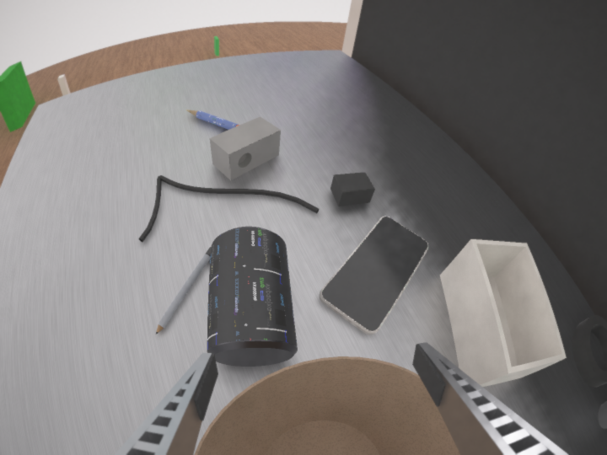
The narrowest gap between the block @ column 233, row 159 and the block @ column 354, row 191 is 0.10 metres.
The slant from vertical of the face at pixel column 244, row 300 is 85°.
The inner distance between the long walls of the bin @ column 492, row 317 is 0.08 metres.
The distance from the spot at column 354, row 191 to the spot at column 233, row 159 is 0.16 metres.
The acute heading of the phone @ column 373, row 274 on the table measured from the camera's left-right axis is 52°.
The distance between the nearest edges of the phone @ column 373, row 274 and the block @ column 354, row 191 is 0.03 metres.
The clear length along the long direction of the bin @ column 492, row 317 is 0.13 metres.
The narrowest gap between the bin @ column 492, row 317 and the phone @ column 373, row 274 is 0.03 metres.
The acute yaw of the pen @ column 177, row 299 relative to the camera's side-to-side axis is 68°.
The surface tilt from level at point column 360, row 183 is 0°.
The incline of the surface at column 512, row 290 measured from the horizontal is 90°.
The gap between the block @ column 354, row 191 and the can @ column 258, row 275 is 0.12 metres.
